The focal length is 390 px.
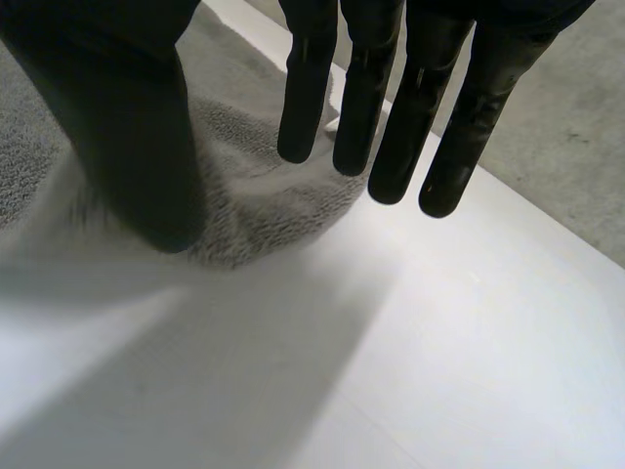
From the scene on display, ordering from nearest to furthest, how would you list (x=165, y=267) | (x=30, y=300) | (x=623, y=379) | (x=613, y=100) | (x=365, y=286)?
(x=30, y=300) < (x=165, y=267) < (x=365, y=286) < (x=623, y=379) < (x=613, y=100)

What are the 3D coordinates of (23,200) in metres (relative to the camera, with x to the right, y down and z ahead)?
(-0.121, -0.013, 0.162)

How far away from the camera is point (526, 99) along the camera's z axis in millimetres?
558

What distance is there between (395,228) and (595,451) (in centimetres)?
18.6

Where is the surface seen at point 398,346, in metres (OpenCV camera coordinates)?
(0.049, 0.063, 0.211)

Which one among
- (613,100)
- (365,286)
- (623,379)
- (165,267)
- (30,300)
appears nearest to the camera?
(30,300)

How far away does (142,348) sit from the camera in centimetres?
14.3

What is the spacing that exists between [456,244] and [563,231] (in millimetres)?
340

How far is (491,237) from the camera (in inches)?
15.53

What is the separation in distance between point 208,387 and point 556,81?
0.610 meters

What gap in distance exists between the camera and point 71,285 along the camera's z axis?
0.148m

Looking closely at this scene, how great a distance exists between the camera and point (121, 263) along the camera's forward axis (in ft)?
0.543

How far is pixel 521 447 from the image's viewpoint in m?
0.200

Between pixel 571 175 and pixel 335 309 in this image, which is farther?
pixel 571 175

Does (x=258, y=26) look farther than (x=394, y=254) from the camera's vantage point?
Yes

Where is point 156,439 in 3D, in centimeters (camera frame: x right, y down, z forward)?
(-5.0, 6.8, 12.4)

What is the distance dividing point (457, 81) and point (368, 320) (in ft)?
1.656

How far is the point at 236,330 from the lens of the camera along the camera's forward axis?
16.9 cm

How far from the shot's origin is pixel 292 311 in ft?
0.632

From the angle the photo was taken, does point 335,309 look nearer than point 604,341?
Yes

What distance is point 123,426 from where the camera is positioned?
122 mm

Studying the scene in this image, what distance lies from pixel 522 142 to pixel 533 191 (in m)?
0.080

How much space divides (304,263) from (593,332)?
0.294 meters
